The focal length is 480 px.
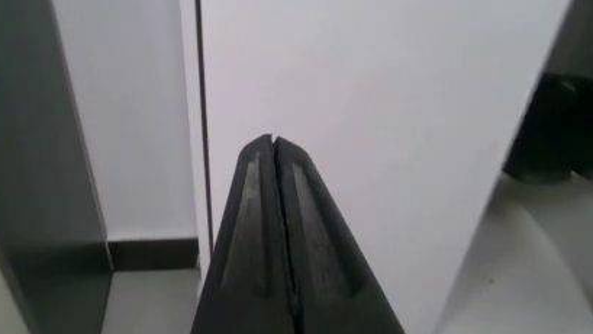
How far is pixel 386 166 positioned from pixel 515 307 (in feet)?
1.171

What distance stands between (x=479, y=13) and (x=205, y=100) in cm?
19.1

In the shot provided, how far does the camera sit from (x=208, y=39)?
30.9cm

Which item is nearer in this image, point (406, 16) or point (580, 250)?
point (406, 16)

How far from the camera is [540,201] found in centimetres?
74.7

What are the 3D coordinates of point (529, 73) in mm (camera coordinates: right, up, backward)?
(165, 67, -363)

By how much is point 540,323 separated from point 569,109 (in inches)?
10.20

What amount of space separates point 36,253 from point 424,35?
422 mm

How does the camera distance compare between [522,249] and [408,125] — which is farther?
[522,249]

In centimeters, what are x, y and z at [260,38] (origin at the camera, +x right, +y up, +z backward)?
(-2.4, 8.5, -31.4)

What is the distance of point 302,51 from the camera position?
32.5 centimetres

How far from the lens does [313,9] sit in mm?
309

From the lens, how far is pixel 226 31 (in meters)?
0.308

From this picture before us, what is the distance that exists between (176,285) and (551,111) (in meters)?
0.590

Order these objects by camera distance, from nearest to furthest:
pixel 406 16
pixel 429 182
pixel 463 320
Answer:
pixel 406 16, pixel 429 182, pixel 463 320

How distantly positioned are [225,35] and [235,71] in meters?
0.027

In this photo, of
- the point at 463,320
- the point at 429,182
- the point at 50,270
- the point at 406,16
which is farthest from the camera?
the point at 463,320

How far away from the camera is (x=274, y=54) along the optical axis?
1.057 feet

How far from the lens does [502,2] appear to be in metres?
0.327

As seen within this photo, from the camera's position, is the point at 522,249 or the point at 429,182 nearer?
the point at 429,182

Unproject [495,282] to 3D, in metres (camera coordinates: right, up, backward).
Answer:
(0.259, -0.152, -0.660)

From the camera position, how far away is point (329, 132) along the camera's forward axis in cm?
36.8

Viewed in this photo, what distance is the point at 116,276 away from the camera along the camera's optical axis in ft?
2.573
